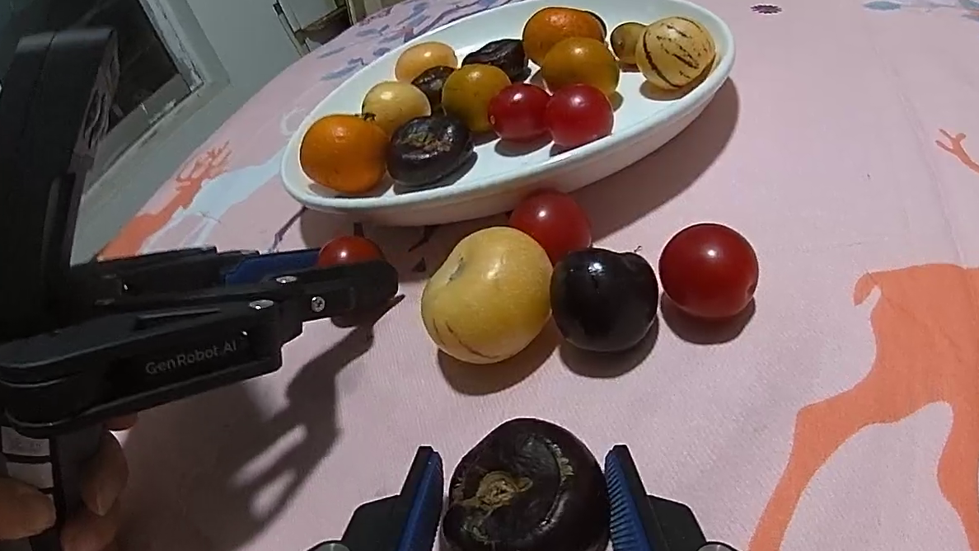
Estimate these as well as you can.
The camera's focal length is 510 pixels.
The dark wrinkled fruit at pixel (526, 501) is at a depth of 10.6 centimeters.
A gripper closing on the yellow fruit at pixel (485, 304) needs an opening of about 3.6 centimeters.
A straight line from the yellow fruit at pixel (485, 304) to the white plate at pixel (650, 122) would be 9.0 centimeters long.
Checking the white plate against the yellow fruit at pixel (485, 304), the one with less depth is the yellow fruit.
